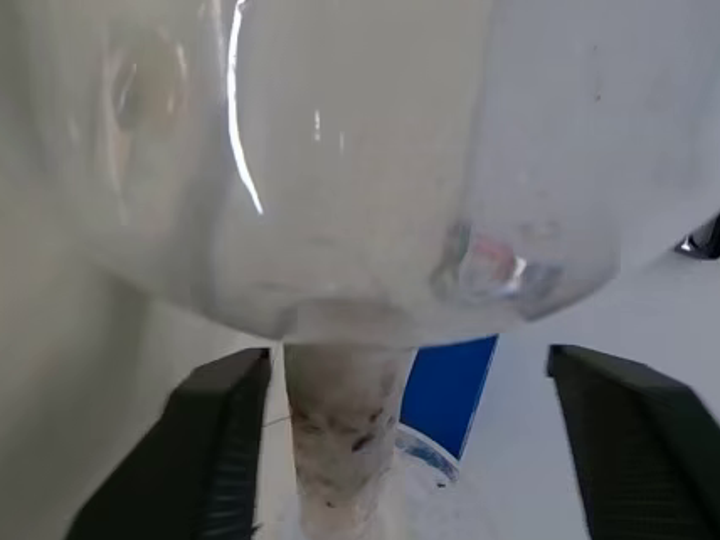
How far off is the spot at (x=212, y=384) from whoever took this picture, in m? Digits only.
0.079
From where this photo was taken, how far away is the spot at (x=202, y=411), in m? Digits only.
0.073
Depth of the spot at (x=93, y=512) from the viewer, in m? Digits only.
0.062
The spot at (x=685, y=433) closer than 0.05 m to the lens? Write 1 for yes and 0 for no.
0
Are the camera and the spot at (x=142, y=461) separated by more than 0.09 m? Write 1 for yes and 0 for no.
0
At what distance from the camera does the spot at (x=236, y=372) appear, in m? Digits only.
0.083
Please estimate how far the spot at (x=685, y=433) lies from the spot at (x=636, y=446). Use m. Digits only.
0.005
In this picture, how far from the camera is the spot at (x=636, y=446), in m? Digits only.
0.074
